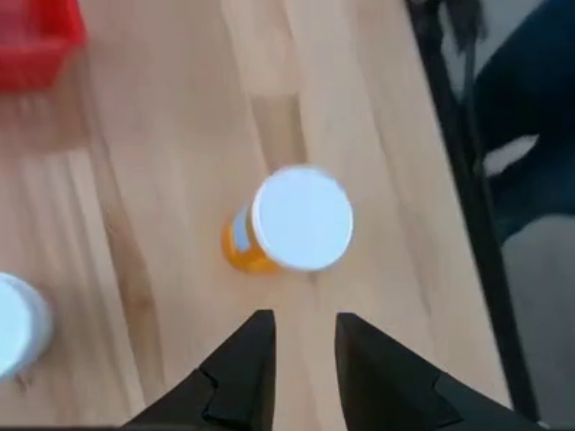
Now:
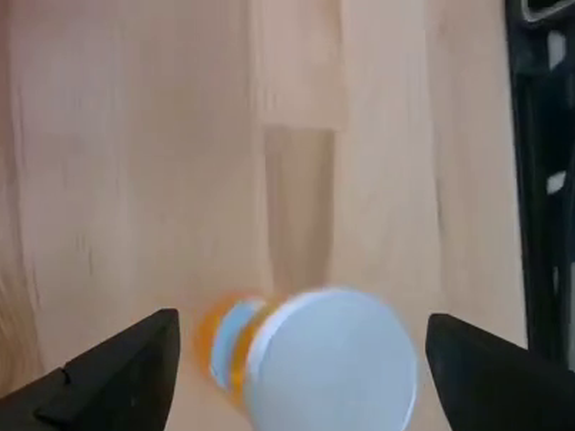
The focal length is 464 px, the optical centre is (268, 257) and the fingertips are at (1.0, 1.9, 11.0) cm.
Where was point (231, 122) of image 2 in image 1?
[229, 98]
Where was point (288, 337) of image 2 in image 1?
[268, 203]
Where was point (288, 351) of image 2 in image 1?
[271, 210]
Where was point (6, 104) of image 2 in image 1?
[95, 108]
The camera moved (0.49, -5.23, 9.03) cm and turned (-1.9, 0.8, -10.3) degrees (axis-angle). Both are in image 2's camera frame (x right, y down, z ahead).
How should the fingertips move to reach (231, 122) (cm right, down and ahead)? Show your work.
Same point in image 1: (229, 98)
Lens distortion: small
Without the rotation = (229, 98) rotated by (1.9, -0.8, 10.3) degrees = (253, 75)
Disparity in y = 75 − 122 = -47 px
Pixels from centre = 75 − 257 = -182 px
Depth = (focal length × move down − pixels from centre × move ahead) ÷ disparity = (464 × (-5.23) − (-182) × 9.03) ÷ (-47) = (-2426.72 − (-1643.46)) ÷ (-47) = -783.26 ÷ (-47) = 16.7 cm
Right of the camera = (x − centre x) × depth ÷ focal length = (231 − 268) × 16.7 ÷ 464 = -1.3 cm
Down from the camera = (y − centre y) × depth ÷ focal length = (122 − 257) × 16.7 ÷ 464 = -4.9 cm
From the fingertips = (right, down, depth) − fingertips = (-1.3, -4.9, 16.7) − (1.0, 1.9, 11.0) = (-2.3, -6.8, 5.7) cm
Between the fingers? no
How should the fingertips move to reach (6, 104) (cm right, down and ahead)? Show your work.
Same point in image 1: (95, 108)
Lens distortion: small
Without the rotation = (95, 108) rotated by (1.9, -0.8, 10.3) degrees = (117, 60)
Disparity in x = 117 − 6 = 111 px
Pixels from centre = 117 − 268 = -151 px
Depth = (focal length × move right − pixels from centre × move ahead) ÷ disparity = (464 × 0.49 − (-151) × 9.03) ÷ 111 = (227.36 − (-1363.53)) ÷ 111 = 1590.89 ÷ 111 = 14.3 cm
Right of the camera ≈ -8.2 cm
Down from the camera ≈ -4.8 cm
From the fingertips = (right, down, depth) − fingertips = (-8.2, -4.8, 14.3) − (1.0, 1.9, 11.0) = (-9.2, -6.7, 3.3) cm
Between the fingers? no
